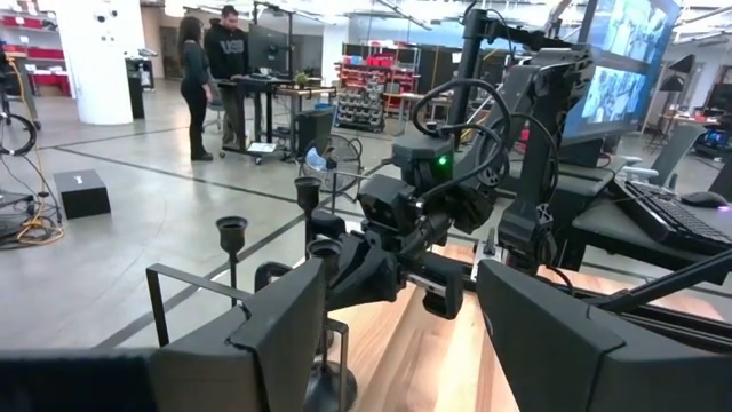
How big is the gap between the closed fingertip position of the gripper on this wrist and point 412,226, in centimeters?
28.7

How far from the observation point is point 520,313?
0.082 meters

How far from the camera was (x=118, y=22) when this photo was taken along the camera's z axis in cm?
420.6

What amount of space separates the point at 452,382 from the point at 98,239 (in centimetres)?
267.7

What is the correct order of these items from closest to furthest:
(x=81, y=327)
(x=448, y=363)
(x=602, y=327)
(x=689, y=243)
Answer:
1. (x=602, y=327)
2. (x=448, y=363)
3. (x=689, y=243)
4. (x=81, y=327)

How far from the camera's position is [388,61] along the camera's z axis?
15.860 ft

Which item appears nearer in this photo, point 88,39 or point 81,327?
point 81,327

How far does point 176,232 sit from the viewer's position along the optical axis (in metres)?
2.611

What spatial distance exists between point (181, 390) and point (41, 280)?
2636 mm

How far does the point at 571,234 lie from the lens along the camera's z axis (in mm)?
1045

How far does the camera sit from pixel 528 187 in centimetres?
54.2

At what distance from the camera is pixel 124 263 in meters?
2.208

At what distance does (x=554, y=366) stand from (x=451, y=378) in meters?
0.582

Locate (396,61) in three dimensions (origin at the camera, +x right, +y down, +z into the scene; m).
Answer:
(0.358, -1.961, 4.873)

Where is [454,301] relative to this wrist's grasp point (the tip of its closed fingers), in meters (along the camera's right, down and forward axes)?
(0.086, 0.083, 0.305)

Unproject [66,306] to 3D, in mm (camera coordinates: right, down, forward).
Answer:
(-1490, 473, 1805)

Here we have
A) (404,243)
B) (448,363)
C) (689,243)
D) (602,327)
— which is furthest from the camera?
(689,243)

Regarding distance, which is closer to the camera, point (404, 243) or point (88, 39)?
point (404, 243)

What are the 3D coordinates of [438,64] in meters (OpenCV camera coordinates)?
(0.885, -1.852, 4.708)

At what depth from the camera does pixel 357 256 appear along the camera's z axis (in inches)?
15.16

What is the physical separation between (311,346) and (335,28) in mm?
5433

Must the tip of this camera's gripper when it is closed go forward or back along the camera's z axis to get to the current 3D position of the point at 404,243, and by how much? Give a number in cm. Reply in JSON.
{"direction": "forward", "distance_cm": 27.9}

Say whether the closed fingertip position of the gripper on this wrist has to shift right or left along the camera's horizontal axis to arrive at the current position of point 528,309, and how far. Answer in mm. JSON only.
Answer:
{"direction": "right", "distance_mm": 24}

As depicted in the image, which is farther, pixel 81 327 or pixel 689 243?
pixel 81 327

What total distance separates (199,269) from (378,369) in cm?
192.2

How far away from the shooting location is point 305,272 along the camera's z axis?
91 millimetres

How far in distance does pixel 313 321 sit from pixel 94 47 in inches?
212.88
